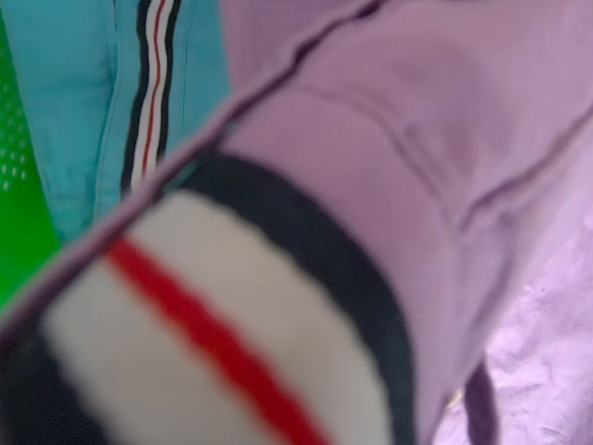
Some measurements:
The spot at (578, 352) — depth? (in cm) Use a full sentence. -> The spot at (578, 352) lies at roughly 15.8cm from the camera.
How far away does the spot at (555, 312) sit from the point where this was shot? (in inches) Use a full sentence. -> The distance between the lens and the spot at (555, 312) is 6.0in.
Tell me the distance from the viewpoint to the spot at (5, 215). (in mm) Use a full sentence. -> The spot at (5, 215) appears at a camera distance of 188mm.
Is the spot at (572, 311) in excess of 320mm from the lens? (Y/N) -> N.
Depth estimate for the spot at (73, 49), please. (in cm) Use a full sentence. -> The distance from the camera to the spot at (73, 49) is 19.3cm.
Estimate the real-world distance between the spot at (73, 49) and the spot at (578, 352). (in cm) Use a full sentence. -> Between the spot at (73, 49) and the spot at (578, 352), the distance is 24.5cm.
